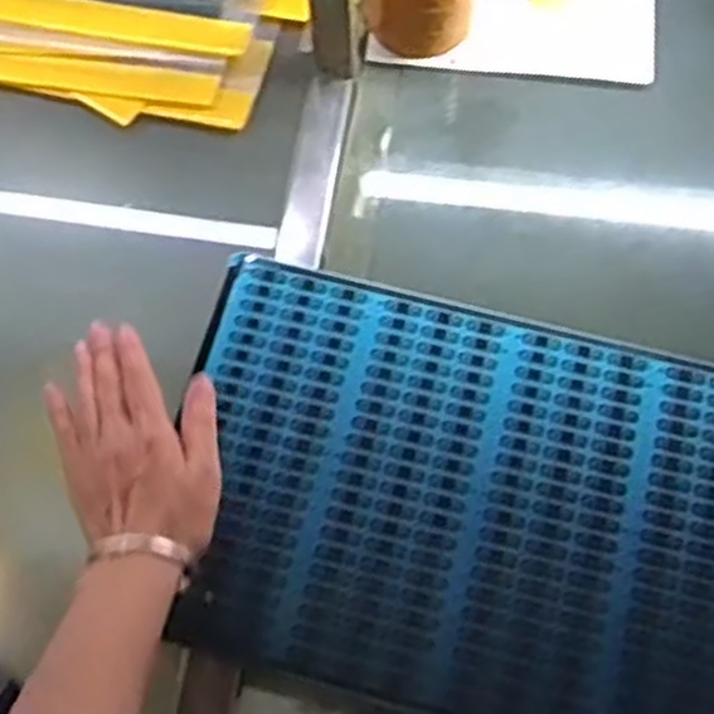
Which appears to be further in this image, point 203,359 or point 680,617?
point 203,359

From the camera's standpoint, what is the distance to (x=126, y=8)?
29.58 inches

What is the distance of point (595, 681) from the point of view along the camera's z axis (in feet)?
1.927

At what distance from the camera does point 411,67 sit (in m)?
0.741

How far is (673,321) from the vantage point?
2.267 feet

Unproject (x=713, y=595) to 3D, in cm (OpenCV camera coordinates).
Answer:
(21.4, 14.2, 60.4)

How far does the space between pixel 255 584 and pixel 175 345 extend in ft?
0.986

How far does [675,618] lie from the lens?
599 millimetres

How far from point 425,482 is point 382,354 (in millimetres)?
91

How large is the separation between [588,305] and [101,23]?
42.5 centimetres

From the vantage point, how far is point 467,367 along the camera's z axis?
2.164 ft

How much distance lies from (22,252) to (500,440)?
458 mm

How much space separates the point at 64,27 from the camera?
2.469 ft

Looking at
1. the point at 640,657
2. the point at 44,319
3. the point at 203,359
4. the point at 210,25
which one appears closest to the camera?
the point at 640,657

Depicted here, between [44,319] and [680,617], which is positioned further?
[44,319]

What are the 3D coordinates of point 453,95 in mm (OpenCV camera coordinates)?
(72, -194, 727)

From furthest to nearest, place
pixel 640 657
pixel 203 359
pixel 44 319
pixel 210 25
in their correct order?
pixel 44 319 → pixel 210 25 → pixel 203 359 → pixel 640 657

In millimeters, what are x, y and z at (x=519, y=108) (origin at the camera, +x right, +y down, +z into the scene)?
(121, -185, 731)

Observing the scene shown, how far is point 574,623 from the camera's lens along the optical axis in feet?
1.966

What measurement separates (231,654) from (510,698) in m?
0.165

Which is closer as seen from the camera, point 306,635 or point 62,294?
point 306,635

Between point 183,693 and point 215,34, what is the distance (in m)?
0.464

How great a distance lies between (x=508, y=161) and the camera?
2.411 ft
